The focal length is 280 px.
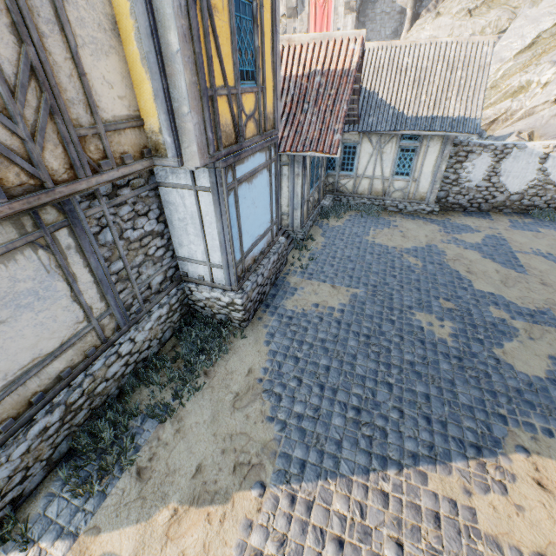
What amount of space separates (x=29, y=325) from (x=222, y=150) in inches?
163

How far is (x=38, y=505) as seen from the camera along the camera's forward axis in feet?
13.8

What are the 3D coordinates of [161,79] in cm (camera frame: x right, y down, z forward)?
(-168, -285, 399)

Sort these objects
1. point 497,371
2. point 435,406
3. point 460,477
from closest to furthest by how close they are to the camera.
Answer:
point 460,477 < point 435,406 < point 497,371

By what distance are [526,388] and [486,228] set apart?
8.24m

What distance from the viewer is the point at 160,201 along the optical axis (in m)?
5.98

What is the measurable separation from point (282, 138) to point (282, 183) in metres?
1.47

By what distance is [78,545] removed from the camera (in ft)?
12.5

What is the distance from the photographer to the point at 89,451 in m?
4.66

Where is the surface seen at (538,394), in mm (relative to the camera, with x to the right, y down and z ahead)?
(5184, 2328, 5539)

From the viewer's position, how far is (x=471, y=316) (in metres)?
7.38

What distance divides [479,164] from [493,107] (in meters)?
13.6

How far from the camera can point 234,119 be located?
17.6 ft

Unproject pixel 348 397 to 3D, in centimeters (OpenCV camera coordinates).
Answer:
(141, 238, 555)

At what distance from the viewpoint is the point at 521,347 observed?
21.4ft

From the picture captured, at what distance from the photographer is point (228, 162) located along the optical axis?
527 centimetres

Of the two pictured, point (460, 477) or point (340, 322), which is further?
point (340, 322)

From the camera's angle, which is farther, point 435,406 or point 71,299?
point 435,406

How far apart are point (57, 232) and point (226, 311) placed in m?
3.79

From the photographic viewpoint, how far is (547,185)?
12.2m

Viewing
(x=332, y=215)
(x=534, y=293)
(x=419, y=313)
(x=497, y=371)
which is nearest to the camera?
(x=497, y=371)

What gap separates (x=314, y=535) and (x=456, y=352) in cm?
481
